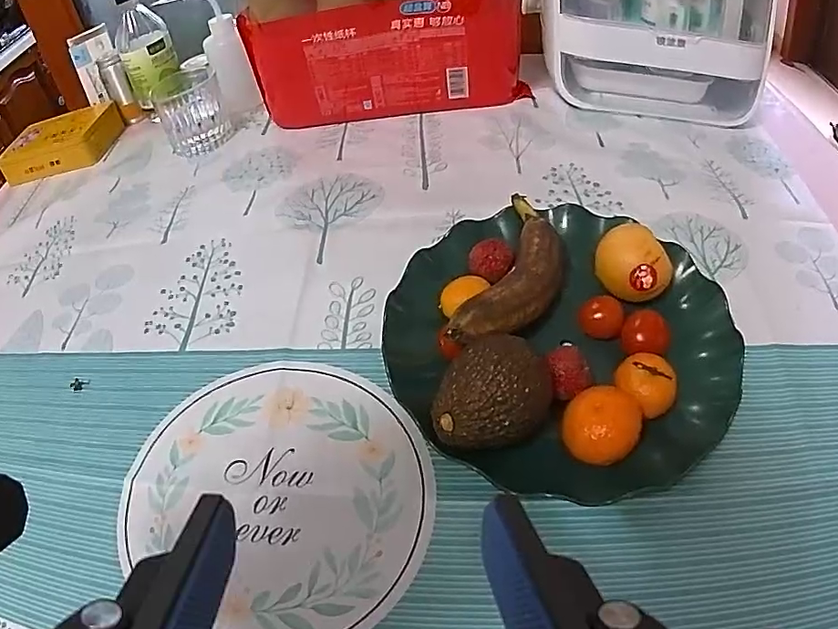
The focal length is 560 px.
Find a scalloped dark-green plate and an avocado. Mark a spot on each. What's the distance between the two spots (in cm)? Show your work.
Scalloped dark-green plate: at (708, 348), depth ≈ 31.3 cm
Avocado: at (494, 393), depth ≈ 28.2 cm
Difference in the image plane ≈ 16.0 cm
Depth difference = 31.3 - 28.2 = 3.1 cm
Total distance = sqrt(difference in the image plane^2 + depth difference^2) = sqrt(16.0^2 + 3.1^2) = 16.3 cm
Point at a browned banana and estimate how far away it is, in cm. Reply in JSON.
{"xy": [520, 298], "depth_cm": 33.1}
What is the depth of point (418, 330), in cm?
36.5
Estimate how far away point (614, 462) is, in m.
0.279
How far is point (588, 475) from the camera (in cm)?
28.2
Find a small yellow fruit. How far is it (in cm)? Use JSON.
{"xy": [631, 262], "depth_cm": 33.3}
